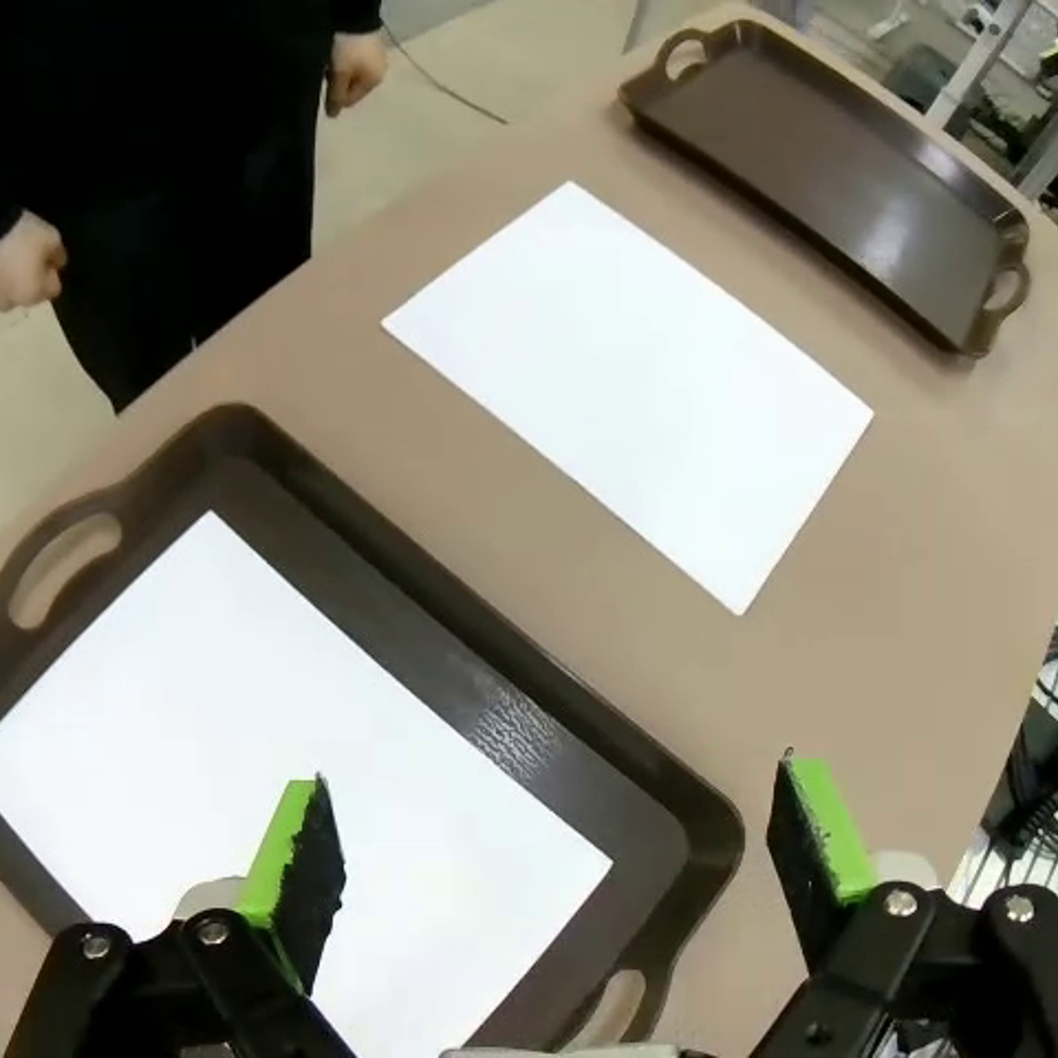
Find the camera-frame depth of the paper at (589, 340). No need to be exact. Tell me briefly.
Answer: Around 0.54 m.
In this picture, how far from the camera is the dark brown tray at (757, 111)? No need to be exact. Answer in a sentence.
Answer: The depth is 0.68 m.
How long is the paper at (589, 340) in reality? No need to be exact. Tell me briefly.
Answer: Roughly 0.30 m.
